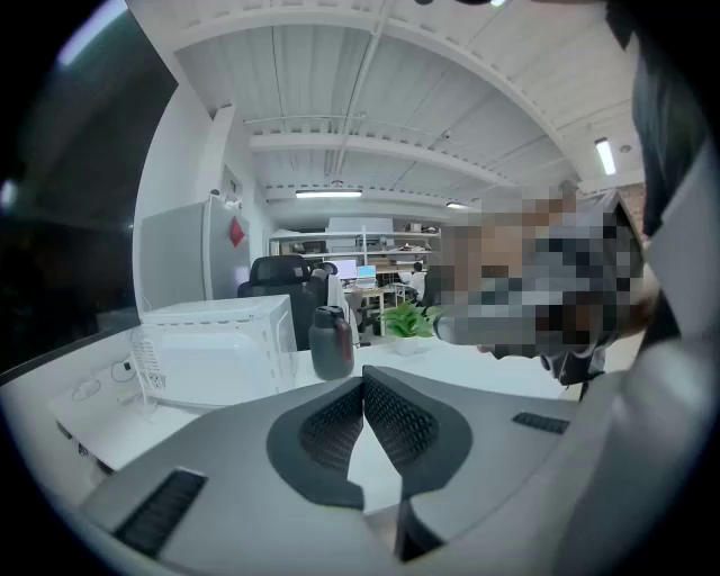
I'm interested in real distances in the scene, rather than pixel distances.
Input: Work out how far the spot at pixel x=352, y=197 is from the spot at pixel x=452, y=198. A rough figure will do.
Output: 9 ft
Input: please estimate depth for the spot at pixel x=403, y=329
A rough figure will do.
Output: 2 ft
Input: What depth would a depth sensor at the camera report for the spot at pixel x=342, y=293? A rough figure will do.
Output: 5 ft
